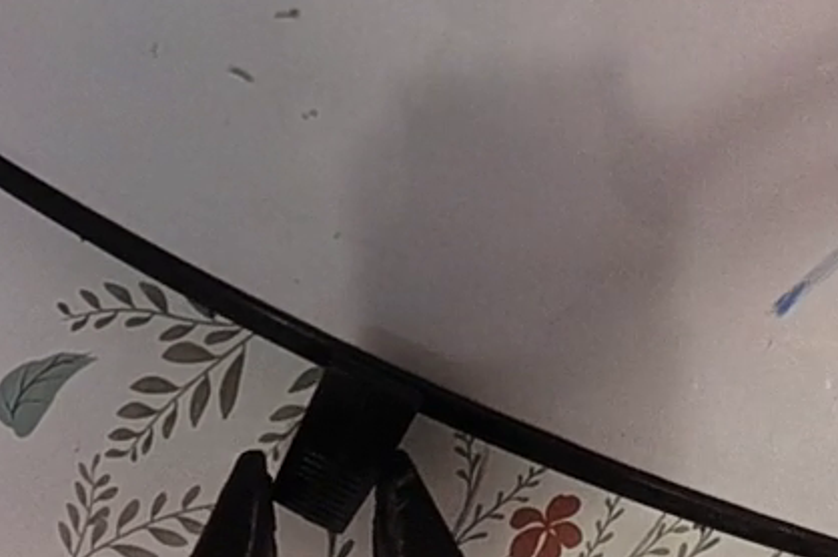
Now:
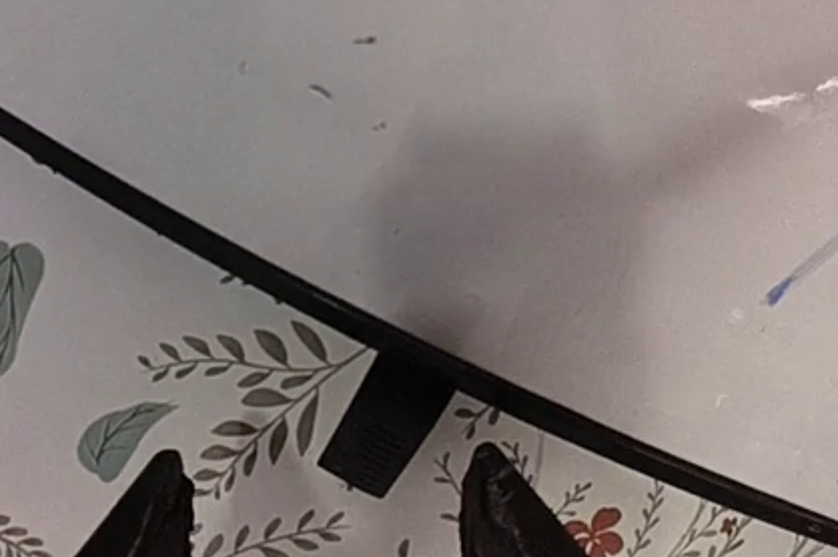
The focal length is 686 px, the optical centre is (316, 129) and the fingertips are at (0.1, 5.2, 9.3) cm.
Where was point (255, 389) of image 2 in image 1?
[177, 343]
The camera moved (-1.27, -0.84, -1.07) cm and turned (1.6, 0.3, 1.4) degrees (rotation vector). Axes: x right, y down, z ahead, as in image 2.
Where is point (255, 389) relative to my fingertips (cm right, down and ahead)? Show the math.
Match in image 1: (177, 343)
Lens distortion: small
Corrected for the turn = (177, 343) rotated by (-1.6, -0.3, -1.4) degrees = (178, 368)
Disparity in x = 178 - 255 = -77 px
Pixels from centre = 178 - 316 = -138 px
Depth = (focal length × move right - pixels from centre × move ahead) / disparity = (686 × (-1.27) - (-138) × (-1.07)) / (-77) = (-871.22 - 147.66) / (-77) = -1018.88 / (-77) = 13.2 cm
Right of the camera ≈ -1.2 cm
Down from the camera ≈ 5.3 cm
From the fingertips = (right, down, depth) - fingertips = (-1.2, 5.3, 13.2) - (0.1, 5.2, 9.3) = (-1.3, 0.1, 3.9) cm
If I closed now, would that point be between the fingertips? no
